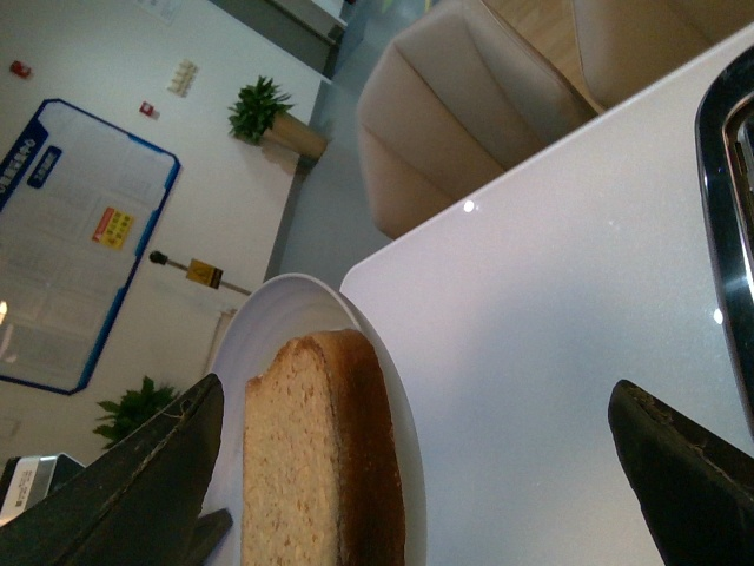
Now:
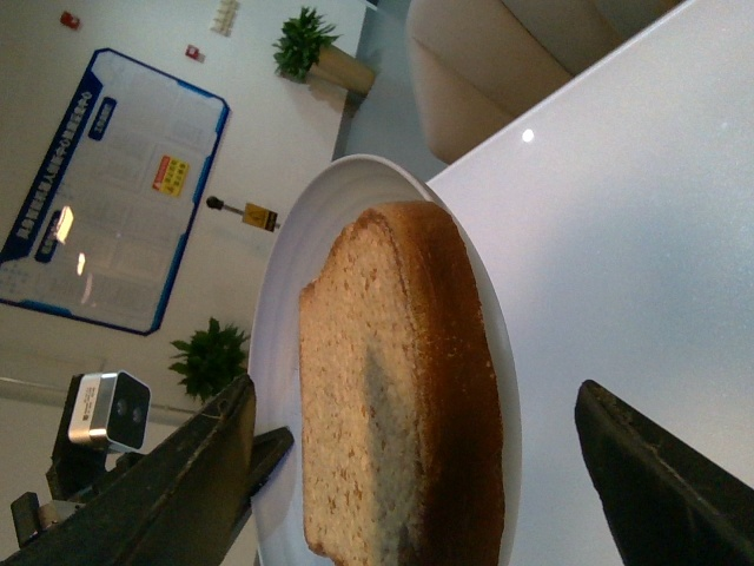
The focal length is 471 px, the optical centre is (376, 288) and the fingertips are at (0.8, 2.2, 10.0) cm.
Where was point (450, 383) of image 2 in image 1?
[365, 492]
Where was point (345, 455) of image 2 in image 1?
[282, 544]
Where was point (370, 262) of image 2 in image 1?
[309, 380]
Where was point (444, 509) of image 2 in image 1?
out of view
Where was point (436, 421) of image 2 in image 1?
[354, 522]
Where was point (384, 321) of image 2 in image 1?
[318, 433]
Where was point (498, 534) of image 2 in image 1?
out of view
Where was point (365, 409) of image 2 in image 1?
[300, 504]
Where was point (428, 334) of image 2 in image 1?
[350, 451]
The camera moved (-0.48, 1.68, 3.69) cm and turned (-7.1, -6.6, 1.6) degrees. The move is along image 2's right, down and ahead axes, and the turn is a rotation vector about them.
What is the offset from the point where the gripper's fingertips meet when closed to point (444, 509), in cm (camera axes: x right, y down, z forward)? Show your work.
Same point in image 1: out of view, so can't triangulate
Estimated depth ≈ 9.7 cm
Right of the camera = (x − centre x) × depth ÷ focal length = (444 − 376) × 9.7 ÷ 471 = 1.4 cm
Down from the camera = (y − centre y) × depth ÷ focal length = (509 − 288) × 9.7 ÷ 471 = 4.6 cm
From the fingertips = (right, down, depth) − fingertips = (1.4, 4.6, 9.7) − (0.8, 2.2, 10.0) = (0.6, 2.4, -0.3) cm
Would closing now pinch that exact spot? no
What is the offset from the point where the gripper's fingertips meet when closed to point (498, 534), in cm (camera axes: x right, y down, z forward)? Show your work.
Same point in image 1: out of view, so can't triangulate
Estimated depth ≈ 9.9 cm
Right of the camera = (x − centre x) × depth ÷ focal length = (498 − 376) × 9.9 ÷ 471 = 2.6 cm
Down from the camera = (y − centre y) × depth ÷ focal length = (534 − 288) × 9.9 ÷ 471 = 5.2 cm
From the fingertips = (right, down, depth) − fingertips = (2.6, 5.2, 9.9) − (0.8, 2.2, 10.0) = (1.8, 3.0, -0.1) cm
Would closing now pinch that exact spot? no
